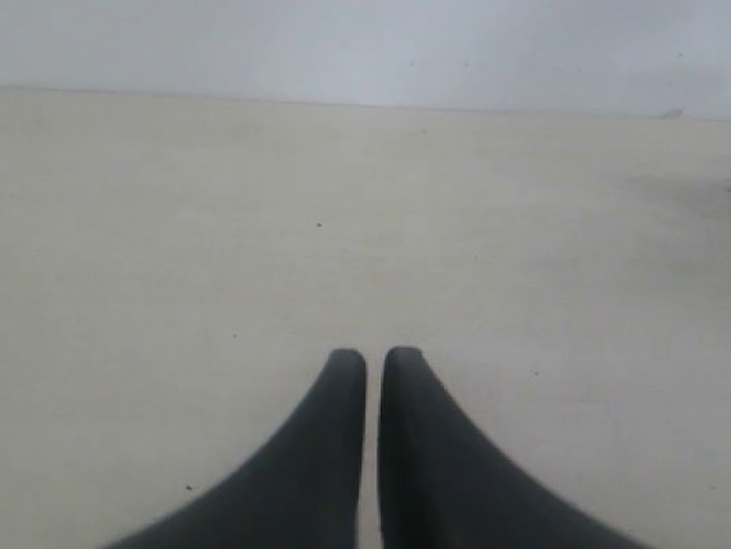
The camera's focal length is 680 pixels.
Is point (102, 447) further away from the camera than point (690, 83)?
no
Tell me the depth offset from point (602, 257) to point (357, 36).
about 16.6 cm
How far does point (602, 257) sit from point (419, 54)?
about 29.7 cm
Which one is more distant from the lens: point (419, 54) or point (304, 362)?
point (419, 54)
What depth does the camera see point (524, 101) at?
about 69.9 cm
